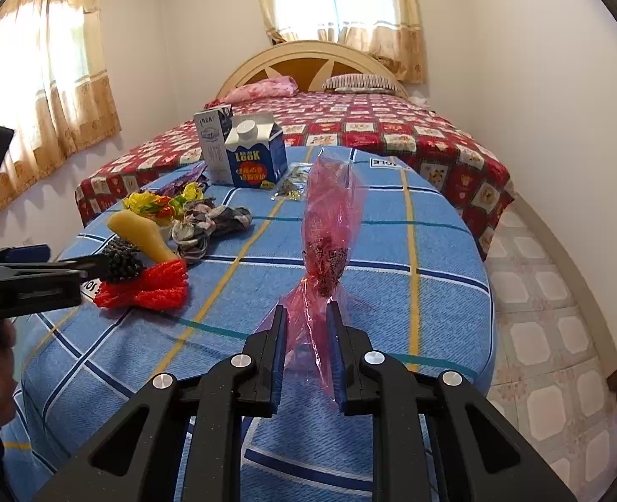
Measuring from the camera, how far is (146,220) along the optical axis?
0.210m

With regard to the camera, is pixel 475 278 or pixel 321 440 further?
pixel 475 278

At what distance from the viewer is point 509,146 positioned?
1.378 m

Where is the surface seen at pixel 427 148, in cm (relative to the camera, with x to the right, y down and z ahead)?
(28.1, -24.0, 52.8)

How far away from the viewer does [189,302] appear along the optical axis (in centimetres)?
20.3

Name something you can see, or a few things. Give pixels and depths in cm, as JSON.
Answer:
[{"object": "blue checked table", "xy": [414, 257], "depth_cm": 21.0}, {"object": "blue milk carton", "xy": [258, 156], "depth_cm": 35.1}, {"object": "grey box", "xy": [212, 143], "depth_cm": 36.9}]

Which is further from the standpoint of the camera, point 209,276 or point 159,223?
point 159,223

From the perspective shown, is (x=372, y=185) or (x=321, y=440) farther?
(x=372, y=185)

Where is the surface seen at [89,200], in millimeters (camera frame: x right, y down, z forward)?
(-1001, -228, 850)

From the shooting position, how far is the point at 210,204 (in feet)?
0.985

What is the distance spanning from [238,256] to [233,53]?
2.777 m

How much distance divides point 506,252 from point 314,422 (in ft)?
4.663

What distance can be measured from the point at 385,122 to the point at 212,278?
0.686m

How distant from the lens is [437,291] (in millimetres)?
176

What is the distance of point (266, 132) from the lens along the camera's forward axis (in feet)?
1.100

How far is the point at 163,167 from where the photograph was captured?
684mm

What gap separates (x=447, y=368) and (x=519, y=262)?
134.3 centimetres

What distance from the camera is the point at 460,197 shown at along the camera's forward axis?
1.909ft
